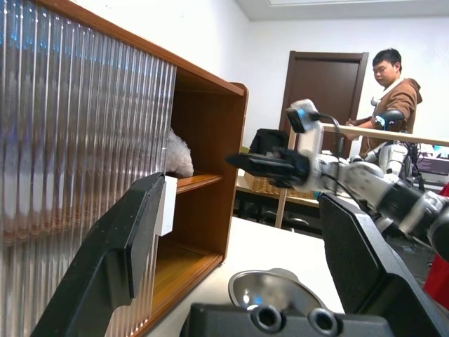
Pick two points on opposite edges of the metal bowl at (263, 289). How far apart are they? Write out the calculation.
True span ≈ 12.9 cm
Edges: (228, 286), (315, 295)
Span in pixels = sqrt((315 - 228)^2 + (295 - 286)^2) = 87 px
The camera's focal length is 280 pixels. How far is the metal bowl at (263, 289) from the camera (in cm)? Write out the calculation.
Distance from the camera = focal length * true span / span in pixels = 280 * 12.9 / 87 = 41.5 cm
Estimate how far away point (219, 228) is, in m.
0.563
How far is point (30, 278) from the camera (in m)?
0.199
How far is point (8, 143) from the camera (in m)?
0.172
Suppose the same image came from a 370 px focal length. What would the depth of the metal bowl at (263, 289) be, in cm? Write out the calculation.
Distance from the camera = focal length * true span / span in pixels = 370 * 12.9 / 87 = 54.9 cm
